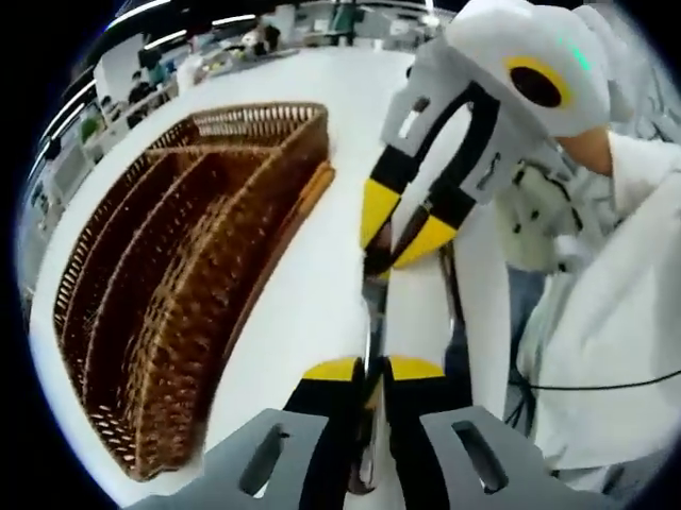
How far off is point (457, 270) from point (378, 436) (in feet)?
0.419

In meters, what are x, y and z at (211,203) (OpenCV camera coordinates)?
(-0.141, -0.054, 0.171)

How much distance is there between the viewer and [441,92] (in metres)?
0.087

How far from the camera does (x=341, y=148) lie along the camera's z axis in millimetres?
232

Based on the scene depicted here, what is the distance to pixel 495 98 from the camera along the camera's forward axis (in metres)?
0.082

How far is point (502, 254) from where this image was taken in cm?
17.2

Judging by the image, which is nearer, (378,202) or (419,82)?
(419,82)

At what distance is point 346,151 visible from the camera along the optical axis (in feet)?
0.750

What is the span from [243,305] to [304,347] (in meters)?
0.050

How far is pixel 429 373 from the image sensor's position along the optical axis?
8.4 cm

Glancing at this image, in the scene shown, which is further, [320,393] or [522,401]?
[522,401]

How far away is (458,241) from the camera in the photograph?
0.175 meters

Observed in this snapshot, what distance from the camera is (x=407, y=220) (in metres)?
0.180

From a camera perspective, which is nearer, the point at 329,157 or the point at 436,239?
the point at 436,239

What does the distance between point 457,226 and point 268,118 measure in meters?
0.242

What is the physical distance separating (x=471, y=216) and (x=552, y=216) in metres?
1.865

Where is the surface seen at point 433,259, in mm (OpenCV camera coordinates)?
(54, -1, 164)

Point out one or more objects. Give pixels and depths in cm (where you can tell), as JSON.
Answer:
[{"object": "white table", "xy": [308, 308], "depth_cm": 13.9}, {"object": "silver table knife", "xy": [375, 320], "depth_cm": 13.8}, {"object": "brown wicker cutlery tray", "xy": [160, 320]}]
